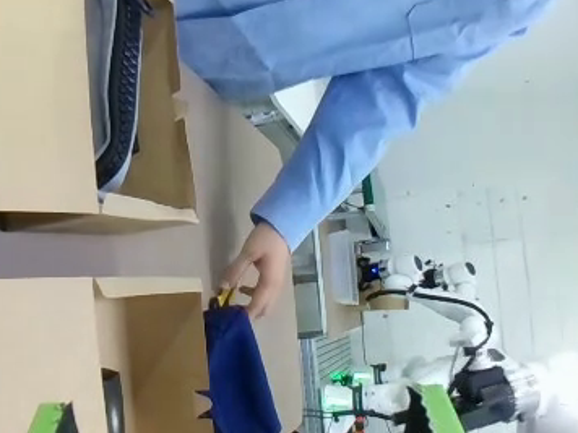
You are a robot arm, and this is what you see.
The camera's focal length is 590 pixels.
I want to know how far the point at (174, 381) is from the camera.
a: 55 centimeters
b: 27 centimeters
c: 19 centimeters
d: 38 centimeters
a: 55 centimeters
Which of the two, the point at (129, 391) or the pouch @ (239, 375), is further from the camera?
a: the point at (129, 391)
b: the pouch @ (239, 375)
b: the pouch @ (239, 375)
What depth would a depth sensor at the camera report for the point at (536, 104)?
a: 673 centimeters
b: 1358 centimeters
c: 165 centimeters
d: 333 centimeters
d: 333 centimeters
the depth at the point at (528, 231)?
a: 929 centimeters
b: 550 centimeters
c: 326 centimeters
c: 326 centimeters
